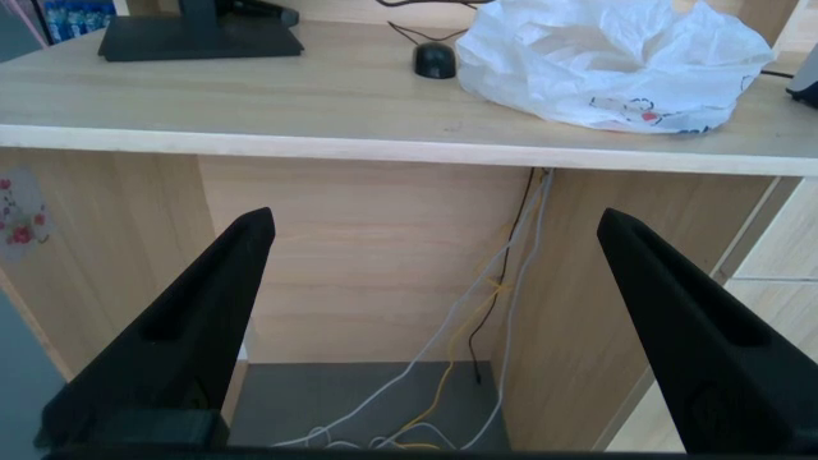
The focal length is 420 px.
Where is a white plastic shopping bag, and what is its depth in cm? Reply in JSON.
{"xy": [680, 68], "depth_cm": 38.8}
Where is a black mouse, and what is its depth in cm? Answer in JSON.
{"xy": [432, 53], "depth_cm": 51.2}
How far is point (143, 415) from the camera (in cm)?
6.4
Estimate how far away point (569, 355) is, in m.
0.83
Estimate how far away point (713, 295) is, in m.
0.09
